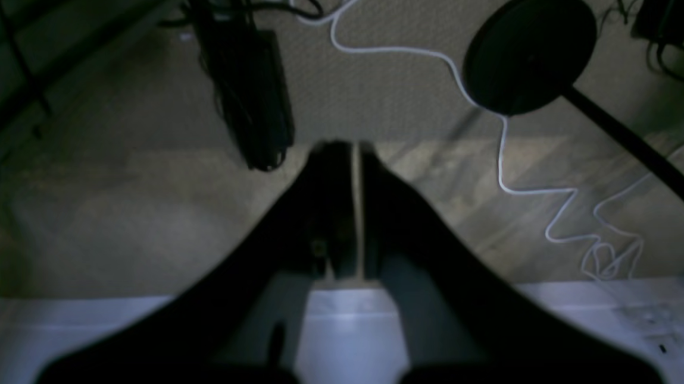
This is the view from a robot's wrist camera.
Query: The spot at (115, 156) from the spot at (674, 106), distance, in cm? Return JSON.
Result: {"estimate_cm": 108.6}
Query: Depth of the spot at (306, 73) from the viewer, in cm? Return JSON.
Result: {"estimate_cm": 53.9}
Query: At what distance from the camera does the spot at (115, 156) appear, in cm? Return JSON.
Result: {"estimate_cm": 63.4}
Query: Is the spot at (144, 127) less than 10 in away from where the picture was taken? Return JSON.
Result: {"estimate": false}
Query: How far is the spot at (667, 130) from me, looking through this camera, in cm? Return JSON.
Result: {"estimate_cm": 64.5}
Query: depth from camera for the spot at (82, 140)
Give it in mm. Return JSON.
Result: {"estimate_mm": 608}
